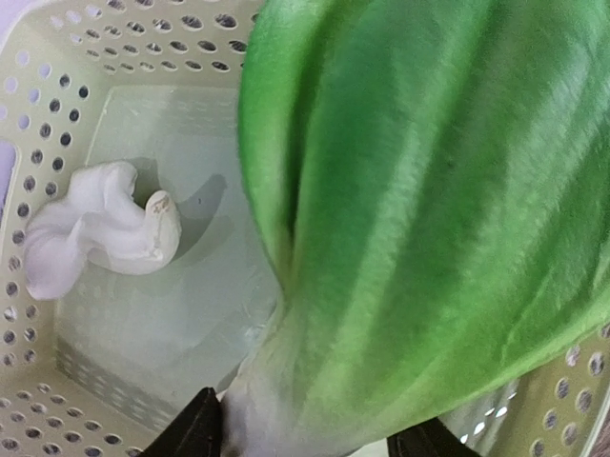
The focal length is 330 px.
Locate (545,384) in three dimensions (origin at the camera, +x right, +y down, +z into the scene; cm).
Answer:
(11.1, 6.9, 10.5)

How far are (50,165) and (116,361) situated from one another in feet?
0.373

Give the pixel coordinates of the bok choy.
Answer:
[429, 190]

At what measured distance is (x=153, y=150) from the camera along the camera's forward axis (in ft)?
0.516

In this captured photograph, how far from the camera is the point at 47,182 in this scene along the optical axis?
0.142 metres

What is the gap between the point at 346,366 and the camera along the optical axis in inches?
2.36

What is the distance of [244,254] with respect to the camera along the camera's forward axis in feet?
0.466

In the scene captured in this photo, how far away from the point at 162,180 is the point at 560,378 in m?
0.208

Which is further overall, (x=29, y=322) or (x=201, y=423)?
(x=29, y=322)

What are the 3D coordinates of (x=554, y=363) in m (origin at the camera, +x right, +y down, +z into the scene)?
(0.113, 0.059, 0.104)

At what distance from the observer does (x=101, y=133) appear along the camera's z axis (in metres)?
0.166

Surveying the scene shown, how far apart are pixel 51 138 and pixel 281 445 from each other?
17.9cm

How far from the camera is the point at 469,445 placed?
0.379 ft

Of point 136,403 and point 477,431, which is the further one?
point 136,403

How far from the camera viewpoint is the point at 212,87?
15.2cm

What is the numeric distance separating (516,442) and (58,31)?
0.964ft

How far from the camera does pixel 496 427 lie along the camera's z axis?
11.4 cm
